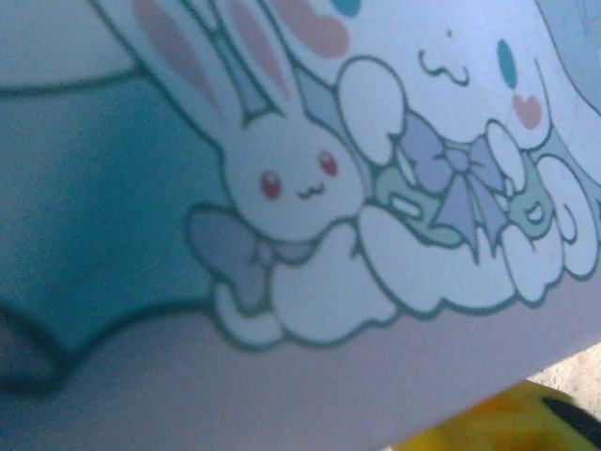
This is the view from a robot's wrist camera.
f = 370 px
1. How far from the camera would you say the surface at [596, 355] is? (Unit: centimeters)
about 22.6 centimeters
